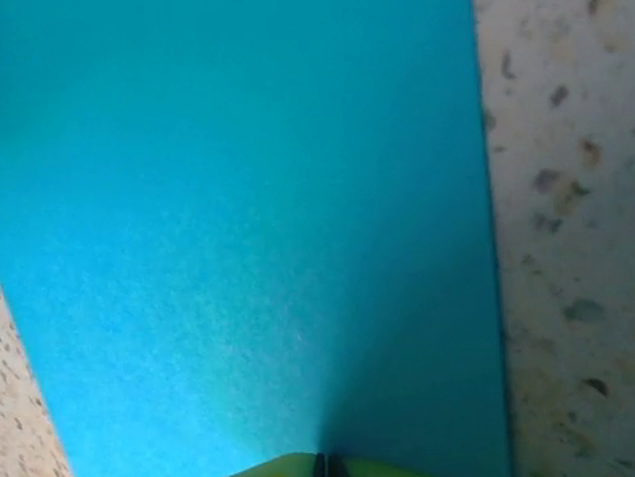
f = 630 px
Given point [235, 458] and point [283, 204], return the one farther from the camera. point [235, 458]
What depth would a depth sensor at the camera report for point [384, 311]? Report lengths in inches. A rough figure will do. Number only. 3
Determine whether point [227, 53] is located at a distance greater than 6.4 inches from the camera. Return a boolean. False
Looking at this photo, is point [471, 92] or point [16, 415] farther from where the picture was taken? point [16, 415]
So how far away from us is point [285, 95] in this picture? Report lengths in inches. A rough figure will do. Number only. 3
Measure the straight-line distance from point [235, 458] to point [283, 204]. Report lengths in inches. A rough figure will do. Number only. 2
